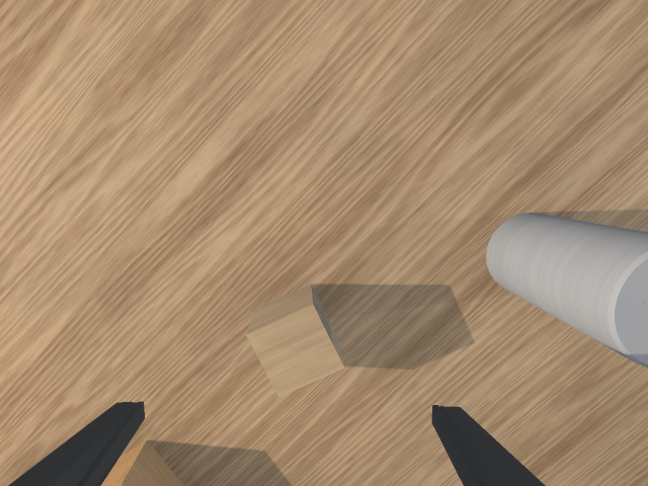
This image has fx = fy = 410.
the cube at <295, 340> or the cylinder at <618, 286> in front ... the cylinder
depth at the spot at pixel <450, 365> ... 230mm
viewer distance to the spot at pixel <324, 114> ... 203mm
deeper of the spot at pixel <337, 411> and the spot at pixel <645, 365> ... the spot at pixel <337, 411>
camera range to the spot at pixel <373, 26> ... 197mm
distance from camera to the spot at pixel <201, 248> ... 211mm
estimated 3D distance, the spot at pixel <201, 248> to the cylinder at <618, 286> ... 174mm
